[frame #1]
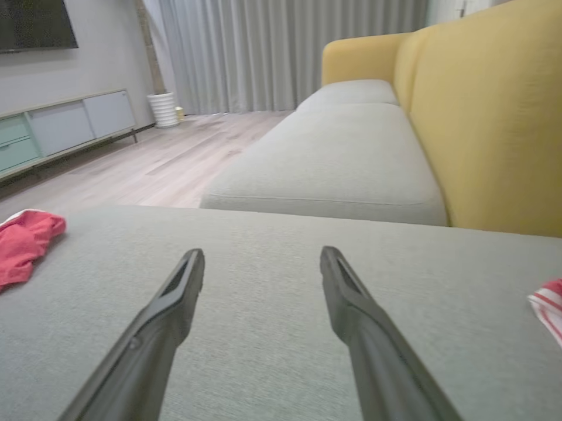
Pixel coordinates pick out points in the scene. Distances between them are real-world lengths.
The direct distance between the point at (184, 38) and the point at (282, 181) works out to 391.2 centimeters.
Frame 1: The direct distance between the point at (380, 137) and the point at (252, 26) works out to 330.0 centimeters.
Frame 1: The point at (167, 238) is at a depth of 43.5 centimeters.
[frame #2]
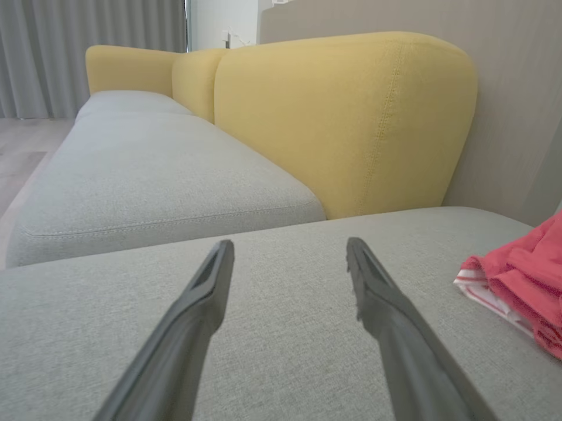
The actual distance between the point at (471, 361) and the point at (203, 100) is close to 163.6 centimeters.
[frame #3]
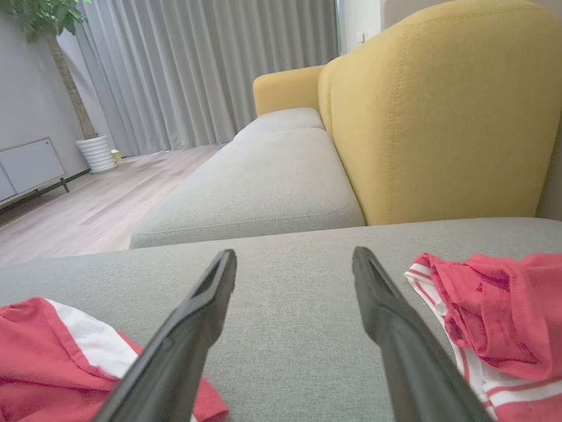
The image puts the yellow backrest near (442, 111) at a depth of 47.0 centimeters.
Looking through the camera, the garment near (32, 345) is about 26.9 centimeters away.
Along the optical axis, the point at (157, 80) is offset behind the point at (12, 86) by 102.3 centimeters.
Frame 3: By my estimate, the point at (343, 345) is 24.1 centimeters from the camera.
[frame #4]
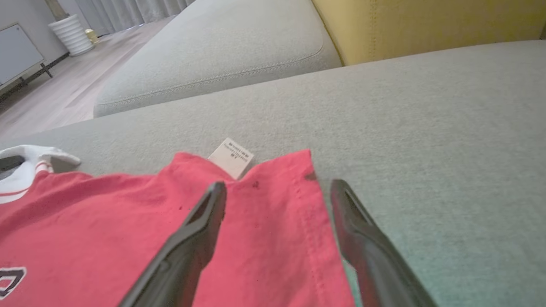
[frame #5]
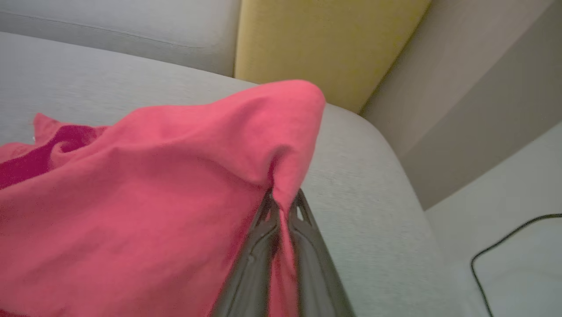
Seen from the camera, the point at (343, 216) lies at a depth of 24.5 centimeters.
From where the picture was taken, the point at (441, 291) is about 22.9 centimeters away.
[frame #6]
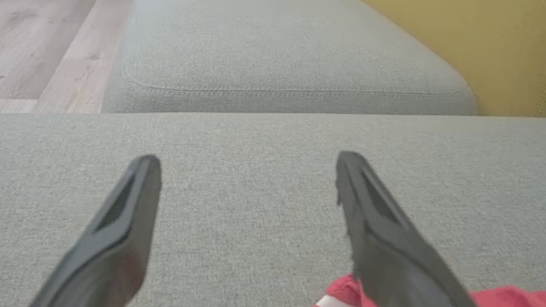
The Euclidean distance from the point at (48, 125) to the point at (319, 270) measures 28.2 centimeters.
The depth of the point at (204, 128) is 41.8 centimeters.
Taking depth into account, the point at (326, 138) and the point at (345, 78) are 25.4 centimeters apart.
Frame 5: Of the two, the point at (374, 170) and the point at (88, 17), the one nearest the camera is the point at (374, 170).
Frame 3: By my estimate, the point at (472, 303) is 21.1 centimeters from the camera.
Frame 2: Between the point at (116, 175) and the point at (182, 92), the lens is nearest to the point at (116, 175).
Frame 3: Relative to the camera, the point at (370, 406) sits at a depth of 19.3 centimeters.
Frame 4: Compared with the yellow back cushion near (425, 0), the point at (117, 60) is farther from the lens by 190.0 centimeters.
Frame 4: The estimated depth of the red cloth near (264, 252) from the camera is 13.8 centimeters.
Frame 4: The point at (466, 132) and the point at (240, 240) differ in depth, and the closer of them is the point at (240, 240).
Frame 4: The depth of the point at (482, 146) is 17.6 centimeters.
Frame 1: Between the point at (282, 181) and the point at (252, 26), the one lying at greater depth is the point at (252, 26).
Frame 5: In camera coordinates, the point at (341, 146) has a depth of 33.5 centimeters.
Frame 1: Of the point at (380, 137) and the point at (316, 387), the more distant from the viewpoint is the point at (380, 137).
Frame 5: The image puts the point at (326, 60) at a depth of 40.7 centimeters.
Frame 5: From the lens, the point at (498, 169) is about 45.7 centimeters away.
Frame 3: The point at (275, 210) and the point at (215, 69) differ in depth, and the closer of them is the point at (275, 210).
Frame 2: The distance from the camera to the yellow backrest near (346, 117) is 61.1 centimeters.
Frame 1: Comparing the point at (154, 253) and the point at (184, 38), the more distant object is the point at (184, 38).
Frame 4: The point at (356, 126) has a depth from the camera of 21.8 centimeters.
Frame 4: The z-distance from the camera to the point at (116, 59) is 231.6 centimeters.
